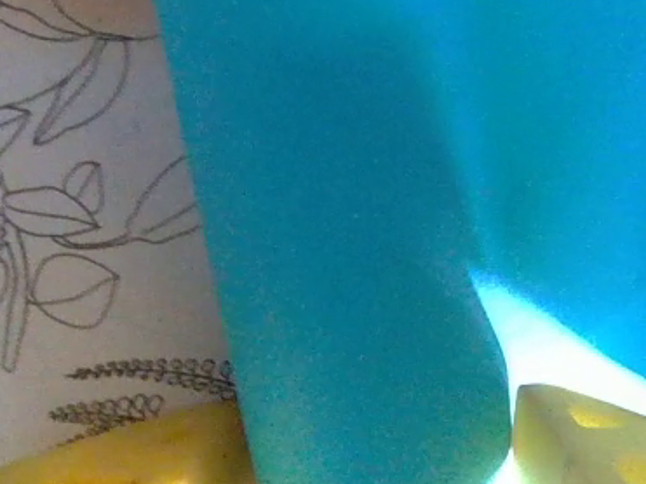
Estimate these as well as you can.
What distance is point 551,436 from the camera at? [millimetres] roughly 77 millimetres
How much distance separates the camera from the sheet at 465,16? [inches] roughly 3 inches
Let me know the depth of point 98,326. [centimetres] roughly 8 centimetres
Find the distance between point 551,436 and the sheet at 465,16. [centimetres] roughly 5 centimetres
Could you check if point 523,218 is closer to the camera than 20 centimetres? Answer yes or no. yes
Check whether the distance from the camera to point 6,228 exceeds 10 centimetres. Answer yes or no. no
